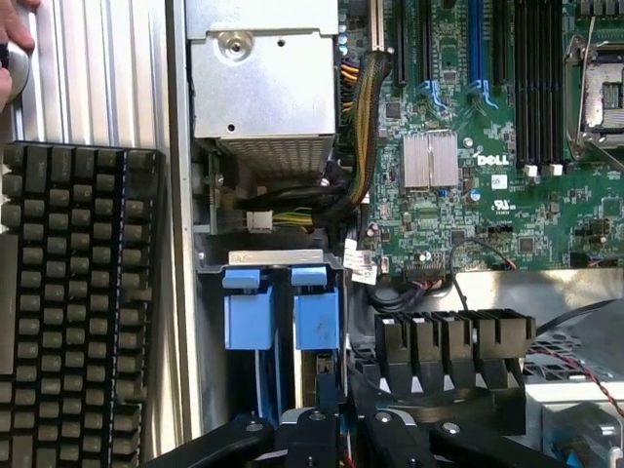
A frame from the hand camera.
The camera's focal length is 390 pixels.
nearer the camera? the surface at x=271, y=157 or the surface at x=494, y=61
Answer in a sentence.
The closer one is the surface at x=271, y=157.

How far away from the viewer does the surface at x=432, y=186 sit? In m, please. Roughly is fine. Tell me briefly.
About 0.32 m.

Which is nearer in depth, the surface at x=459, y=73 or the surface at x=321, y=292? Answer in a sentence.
The surface at x=321, y=292 is closer.

